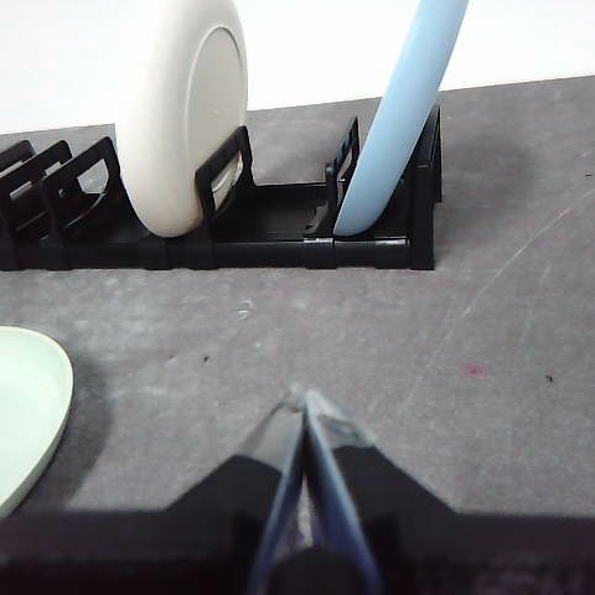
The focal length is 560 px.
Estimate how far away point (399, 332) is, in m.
0.338
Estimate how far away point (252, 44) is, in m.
0.726
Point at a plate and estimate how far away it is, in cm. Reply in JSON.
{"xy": [404, 108], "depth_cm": 30.5}
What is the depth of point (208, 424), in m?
0.301
